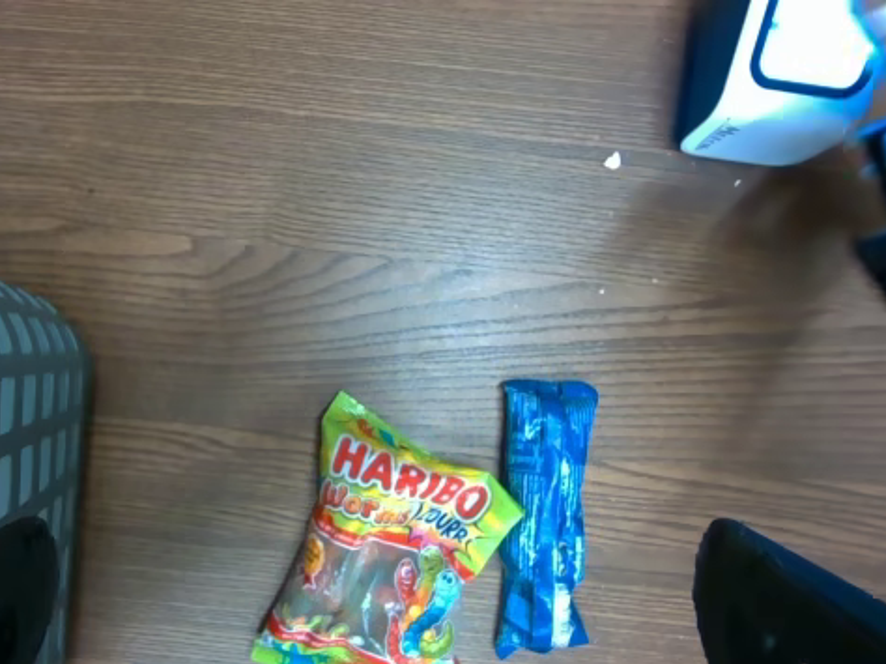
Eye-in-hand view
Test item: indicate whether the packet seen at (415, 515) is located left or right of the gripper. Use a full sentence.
In the photo, the packet seen at (415, 515) is found to the right of the gripper.
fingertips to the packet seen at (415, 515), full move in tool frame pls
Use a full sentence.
Go 2.9 cm to the right, 19.0 cm down and 21.8 cm forward.
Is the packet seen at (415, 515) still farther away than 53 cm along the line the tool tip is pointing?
No
